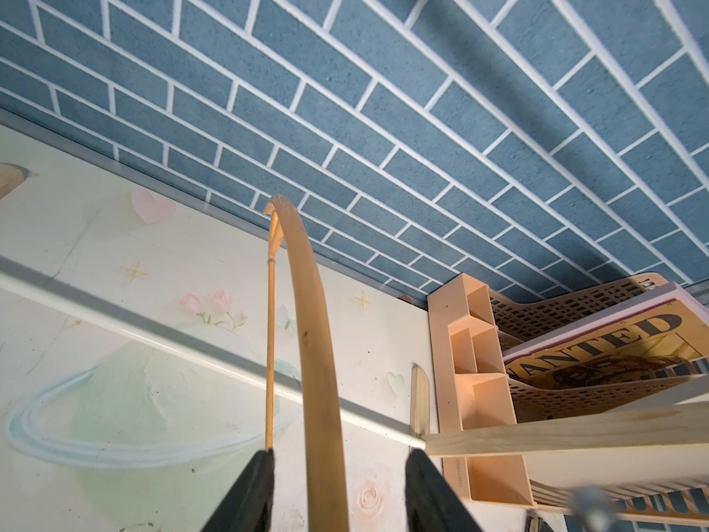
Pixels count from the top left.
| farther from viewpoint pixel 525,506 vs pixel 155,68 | Pixel 525,506 |
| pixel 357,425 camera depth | 403mm |
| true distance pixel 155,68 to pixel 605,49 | 433mm |
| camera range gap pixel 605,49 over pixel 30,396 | 51mm |
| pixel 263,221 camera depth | 479mm |
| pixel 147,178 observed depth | 411mm |
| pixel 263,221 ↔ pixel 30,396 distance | 326mm |
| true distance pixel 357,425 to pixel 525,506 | 236mm |
